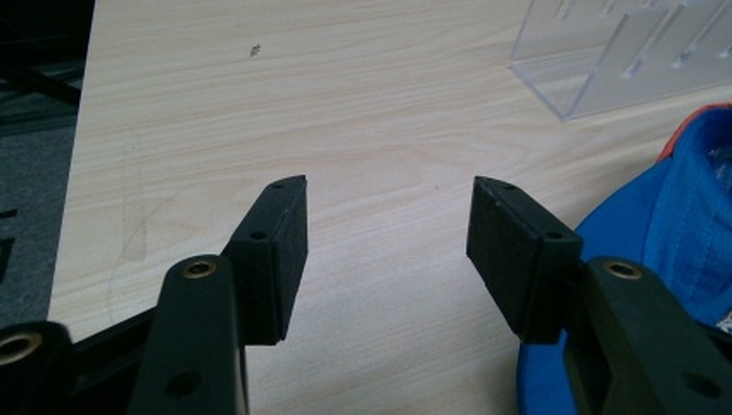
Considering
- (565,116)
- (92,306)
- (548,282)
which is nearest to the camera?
(548,282)

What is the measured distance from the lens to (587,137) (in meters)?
0.227

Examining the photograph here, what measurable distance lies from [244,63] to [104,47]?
10.3 cm

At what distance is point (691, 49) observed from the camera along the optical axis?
0.217 m

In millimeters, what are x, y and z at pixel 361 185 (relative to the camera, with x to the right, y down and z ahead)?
(-2, -11, 197)

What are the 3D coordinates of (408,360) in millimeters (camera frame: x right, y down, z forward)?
(16, 59, 145)

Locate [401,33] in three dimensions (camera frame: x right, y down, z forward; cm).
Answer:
(2.7, -13.5, 29.1)

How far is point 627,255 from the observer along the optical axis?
0.145 metres

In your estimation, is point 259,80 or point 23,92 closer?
point 259,80

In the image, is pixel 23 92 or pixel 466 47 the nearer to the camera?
pixel 466 47

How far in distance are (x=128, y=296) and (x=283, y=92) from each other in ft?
0.485

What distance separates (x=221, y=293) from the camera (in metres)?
0.067

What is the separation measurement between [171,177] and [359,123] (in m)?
0.108

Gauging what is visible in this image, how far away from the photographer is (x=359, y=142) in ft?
0.709

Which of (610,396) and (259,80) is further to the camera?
(259,80)

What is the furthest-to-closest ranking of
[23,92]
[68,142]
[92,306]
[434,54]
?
[23,92] > [68,142] > [434,54] > [92,306]

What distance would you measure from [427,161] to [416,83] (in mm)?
72

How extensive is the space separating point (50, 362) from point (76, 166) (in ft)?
0.600

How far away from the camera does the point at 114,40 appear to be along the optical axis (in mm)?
271

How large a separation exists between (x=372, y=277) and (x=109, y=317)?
0.108 meters

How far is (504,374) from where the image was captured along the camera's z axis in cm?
14.3

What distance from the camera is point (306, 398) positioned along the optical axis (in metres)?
0.135

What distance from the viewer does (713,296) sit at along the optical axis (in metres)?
0.146
